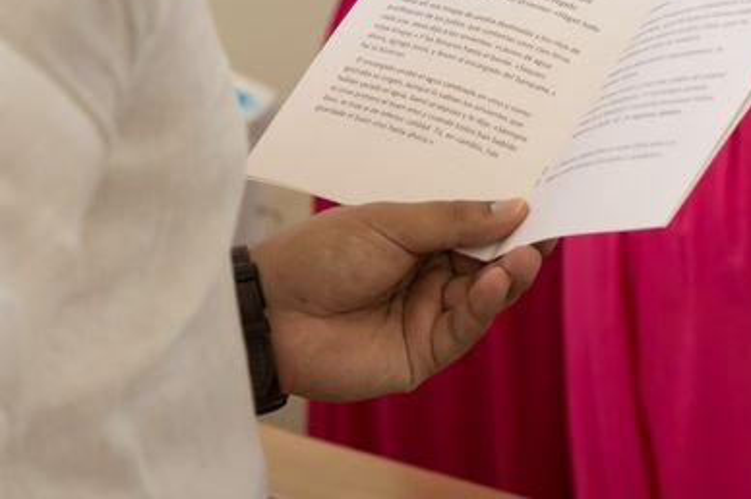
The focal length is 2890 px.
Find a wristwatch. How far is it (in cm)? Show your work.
Position in the image: (256, 333)
Endpoints: (240, 248), (271, 410)
Apparent size = √((271 - 240)² + (410 - 248)²) = 165 px
Physical size ≈ 6.6 cm
Depth = focal length · physical size / apparent size = 2890 · 6.6 / 165 = 115.6 cm
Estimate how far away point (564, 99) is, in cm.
112.6
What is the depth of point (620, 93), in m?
1.111
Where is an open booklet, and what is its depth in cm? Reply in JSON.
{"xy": [568, 33], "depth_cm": 113.2}
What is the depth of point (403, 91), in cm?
113.1
